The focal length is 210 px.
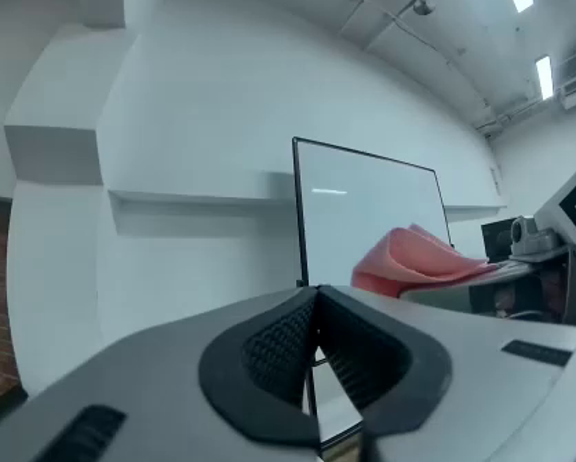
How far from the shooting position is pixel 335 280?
79.7 cm

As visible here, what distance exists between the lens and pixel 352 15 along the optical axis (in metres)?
1.08

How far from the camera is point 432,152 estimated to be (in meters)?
1.63

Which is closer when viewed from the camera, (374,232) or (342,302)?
(342,302)

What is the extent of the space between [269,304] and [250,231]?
2.957 ft

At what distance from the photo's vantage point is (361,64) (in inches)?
53.80

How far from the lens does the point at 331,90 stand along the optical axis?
1140 millimetres

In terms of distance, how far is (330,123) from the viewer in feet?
3.57

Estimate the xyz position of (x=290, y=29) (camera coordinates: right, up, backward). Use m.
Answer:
(-0.022, 1.425, -1.068)

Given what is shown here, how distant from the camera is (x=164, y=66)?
710 millimetres

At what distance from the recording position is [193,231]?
0.88 meters

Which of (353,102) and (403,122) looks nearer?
(353,102)

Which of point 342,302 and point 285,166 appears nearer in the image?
point 342,302

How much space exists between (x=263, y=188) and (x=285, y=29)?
1241 millimetres

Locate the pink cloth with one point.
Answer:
[420,258]

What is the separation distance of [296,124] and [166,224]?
0.78 meters

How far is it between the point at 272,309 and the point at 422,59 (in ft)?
9.14

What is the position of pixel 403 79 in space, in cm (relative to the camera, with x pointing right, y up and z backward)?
(125.7, 163.2, -168.4)
